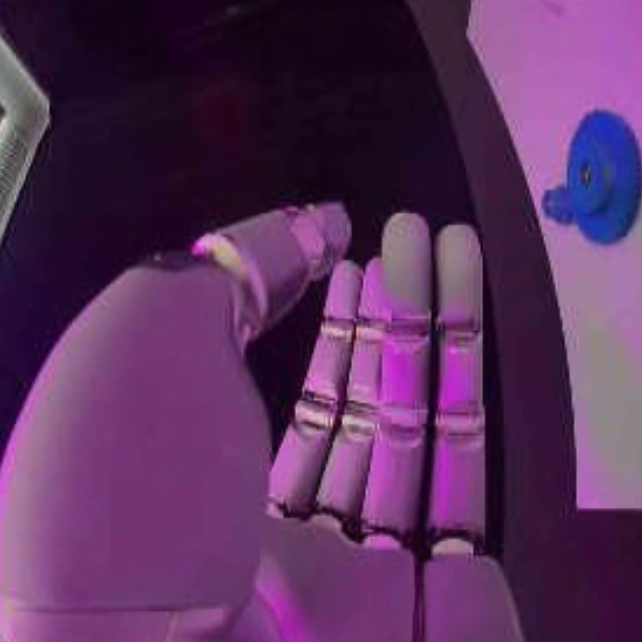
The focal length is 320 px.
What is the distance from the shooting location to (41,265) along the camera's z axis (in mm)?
801

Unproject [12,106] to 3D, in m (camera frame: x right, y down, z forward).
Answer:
(-1.402, -0.866, 0.899)

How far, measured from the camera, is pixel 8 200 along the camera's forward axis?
3.006ft

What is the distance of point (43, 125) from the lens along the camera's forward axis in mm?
1045

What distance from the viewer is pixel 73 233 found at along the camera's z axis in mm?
814

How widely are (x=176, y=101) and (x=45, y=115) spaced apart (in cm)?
90.5

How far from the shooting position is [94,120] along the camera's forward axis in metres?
0.961

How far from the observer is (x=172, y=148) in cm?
84.2

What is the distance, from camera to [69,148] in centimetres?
94.5

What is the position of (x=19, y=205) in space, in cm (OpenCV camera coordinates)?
(-126.2, -42.7, 91.9)

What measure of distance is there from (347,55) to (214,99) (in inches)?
16.88

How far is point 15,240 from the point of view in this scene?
867 mm

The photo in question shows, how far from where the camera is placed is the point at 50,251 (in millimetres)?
810

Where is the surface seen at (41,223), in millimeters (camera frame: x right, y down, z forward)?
(-1025, -310, 857)
